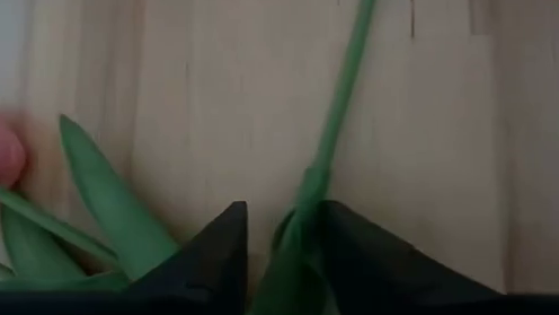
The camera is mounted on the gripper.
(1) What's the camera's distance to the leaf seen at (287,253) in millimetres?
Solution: About 104 mm from the camera.
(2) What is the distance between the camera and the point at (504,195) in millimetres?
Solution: It's 105 mm away.
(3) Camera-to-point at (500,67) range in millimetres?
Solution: It's about 109 mm away.
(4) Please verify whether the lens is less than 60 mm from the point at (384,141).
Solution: No.
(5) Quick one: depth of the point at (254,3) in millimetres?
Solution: About 123 mm from the camera.
